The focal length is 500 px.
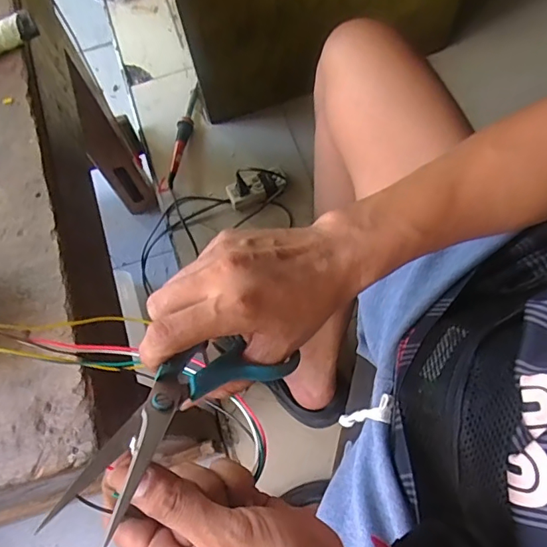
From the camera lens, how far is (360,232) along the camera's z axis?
1.061 feet

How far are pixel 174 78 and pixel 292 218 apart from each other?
41.2 centimetres

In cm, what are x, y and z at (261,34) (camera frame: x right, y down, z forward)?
(-2.0, -39.7, 85.9)

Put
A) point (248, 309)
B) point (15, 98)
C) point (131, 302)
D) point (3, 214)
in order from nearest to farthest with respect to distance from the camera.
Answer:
point (248, 309) → point (3, 214) → point (15, 98) → point (131, 302)

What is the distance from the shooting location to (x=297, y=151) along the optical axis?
3.187 ft

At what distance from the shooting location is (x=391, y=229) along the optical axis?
326 mm

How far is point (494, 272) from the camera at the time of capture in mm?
455

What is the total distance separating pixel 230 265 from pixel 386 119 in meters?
0.303

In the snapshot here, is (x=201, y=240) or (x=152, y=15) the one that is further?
(x=152, y=15)

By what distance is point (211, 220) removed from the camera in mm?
924

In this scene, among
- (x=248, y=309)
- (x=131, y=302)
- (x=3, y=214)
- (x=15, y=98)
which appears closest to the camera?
(x=248, y=309)

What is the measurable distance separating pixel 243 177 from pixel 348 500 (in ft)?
2.063

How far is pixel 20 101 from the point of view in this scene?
0.426 meters

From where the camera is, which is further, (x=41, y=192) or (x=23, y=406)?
(x=41, y=192)

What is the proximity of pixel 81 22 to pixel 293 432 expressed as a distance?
131.9 cm

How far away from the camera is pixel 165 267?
3.526 feet

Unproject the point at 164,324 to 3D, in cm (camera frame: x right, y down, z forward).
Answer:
(-6.0, 2.9, 27.0)

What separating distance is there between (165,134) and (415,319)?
2.368 feet

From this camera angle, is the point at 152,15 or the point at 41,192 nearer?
the point at 41,192

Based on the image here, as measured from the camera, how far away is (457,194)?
0.340 metres

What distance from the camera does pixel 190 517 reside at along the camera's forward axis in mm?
222

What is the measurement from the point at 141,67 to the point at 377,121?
2.432 ft

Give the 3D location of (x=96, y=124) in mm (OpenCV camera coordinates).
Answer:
(-299, -249, 853)
